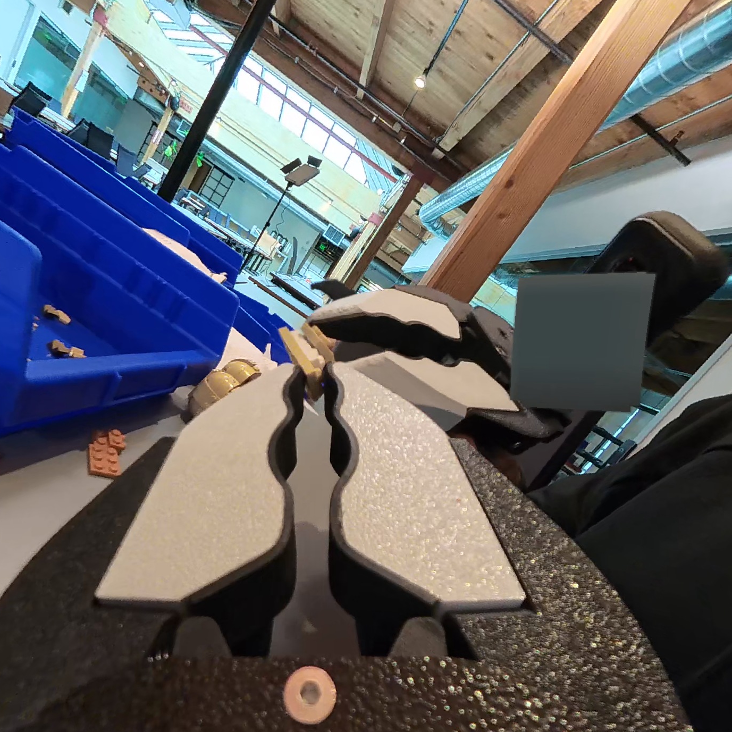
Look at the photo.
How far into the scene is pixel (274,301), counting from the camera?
About 249.5cm from the camera.

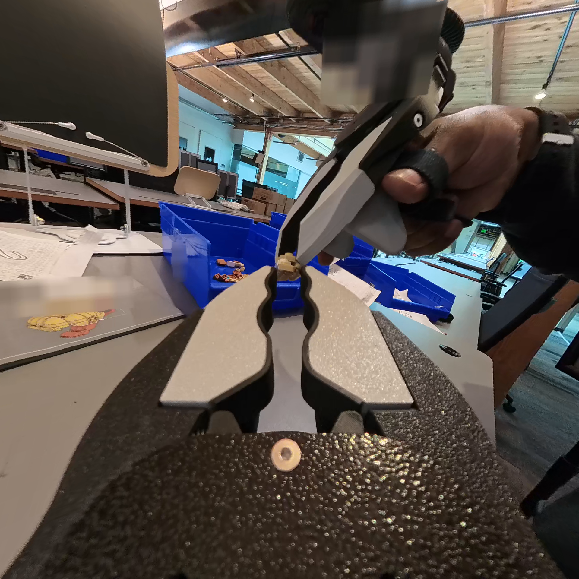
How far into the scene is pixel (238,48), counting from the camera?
About 433.2cm from the camera.

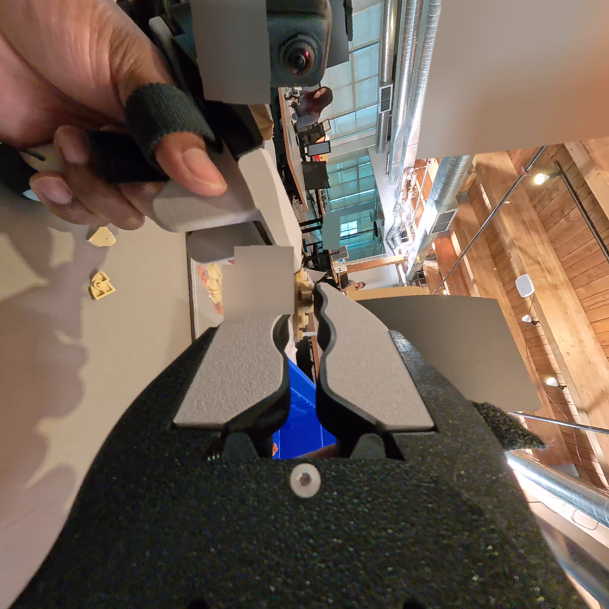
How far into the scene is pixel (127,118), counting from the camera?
About 10.3cm from the camera.

